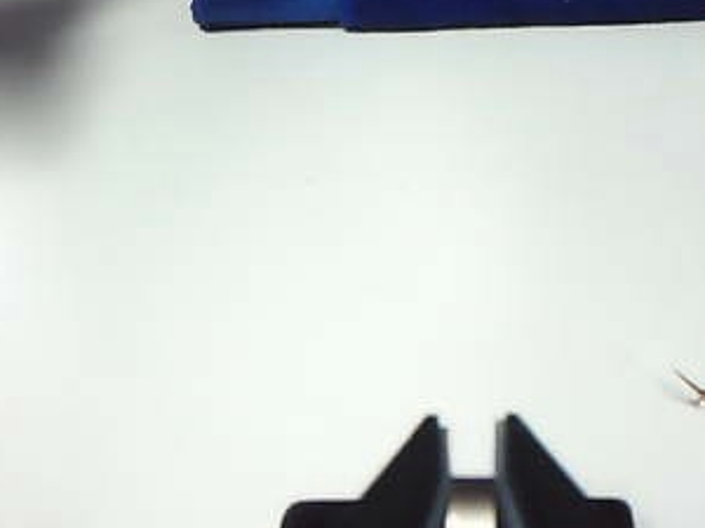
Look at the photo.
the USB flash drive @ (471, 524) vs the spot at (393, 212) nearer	The USB flash drive @ (471, 524)
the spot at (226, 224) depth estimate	0.268 m
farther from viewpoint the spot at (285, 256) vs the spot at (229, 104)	The spot at (229, 104)
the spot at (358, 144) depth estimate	0.295 m
